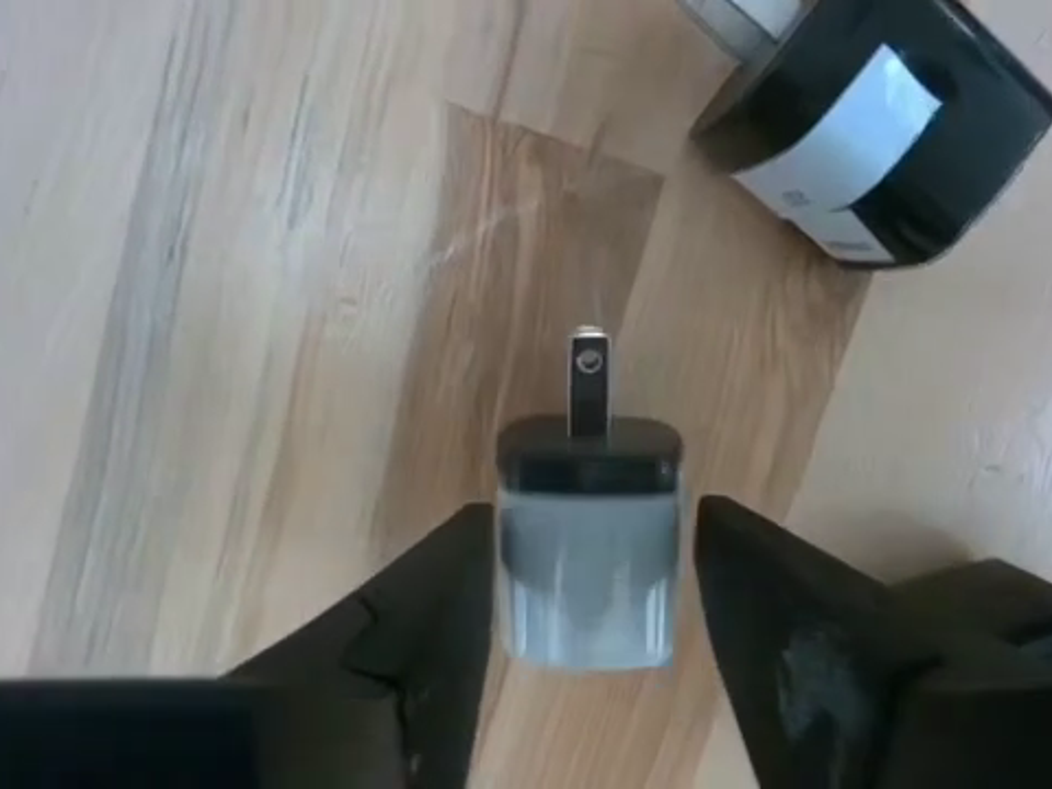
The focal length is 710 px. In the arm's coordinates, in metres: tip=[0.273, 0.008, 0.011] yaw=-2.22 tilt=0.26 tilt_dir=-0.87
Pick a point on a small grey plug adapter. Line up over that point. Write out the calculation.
Small grey plug adapter: at (588, 557)
Going straight down, the gripper lands at: (602, 525)
Offset right in the picture ≈ -0.003 m
Offset up in the picture ≈ -0.003 m
Picture right, in the arm's axes = (cos(yaw), sin(yaw)) = (cos(-2.22), sin(-2.22)) = (-0.605, -0.797)
Picture up, in the arm's axes = (-sin(yaw), cos(yaw)) = (0.797, -0.605)
Move = offset right × picture right + offset up × picture up = -0.003 × (-0.605, -0.797) + (-0.003) × (0.797, -0.605) = (-0.001, 0.004) m
New position = tip + move = (0.273, 0.008) + (-0.001, 0.004) = (0.272, 0.012) m
Distance to move = √((-0.001)² + 0.004²) = 0.004 m
Lined up before moving (within 0.02 m)? 0.004 < 0.02, so yes
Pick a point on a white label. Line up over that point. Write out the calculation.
White label: at (873, 119)
Going straight down, the gripper lands at: (602, 525)
Offset right in the picture ≈ 0.037 m
Offset up in the picture ≈ 0.058 m
Picture right, in the arm's axes = (cos(yaw), sin(yaw)) = (cos(-2.22), sin(-2.22)) = (-0.605, -0.797)
Picture up, in the arm's axes = (-sin(yaw), cos(yaw)) = (0.797, -0.605)
Move = offset right × picture right + offset up × picture up = 0.037 × (-0.605, -0.797) + 0.058 × (0.797, -0.605) = (0.024, -0.065) m
New position = tip + move = (0.273, 0.008) + (0.024, -0.065) = (0.297, -0.057) m
Distance to move = √(0.024² + (-0.065)²) = 0.069 m
Lined up before moving (within 0.02 m)? 0.069 ≥ 0.02, so no
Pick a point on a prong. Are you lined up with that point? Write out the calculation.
Prong: at (588, 382)
Going straight down, the gripper lands at: (602, 525)
Offset right in the picture ≈ -0.001 m
Offset up in the picture ≈ 0.022 m
Picture right, in the arm's axes = (cos(yaw), sin(yaw)) = (cos(-2.22), sin(-2.22)) = (-0.605, -0.797)
Picture up, in the arm's axes = (-sin(yaw), cos(yaw)) = (0.797, -0.605)
Move = offset right × picture right + offset up × picture up = -0.001 × (-0.605, -0.797) + 0.022 × (0.797, -0.605) = (0.018, -0.013) m
New position = tip + move = (0.273, 0.008) + (0.018, -0.013) = (0.291, -0.005) m
Distance to move = √(0.018² + (-0.013)²) = 0.022 m
Lined up (within 0.02 m)? 0.022 ≥ 0.02, so no
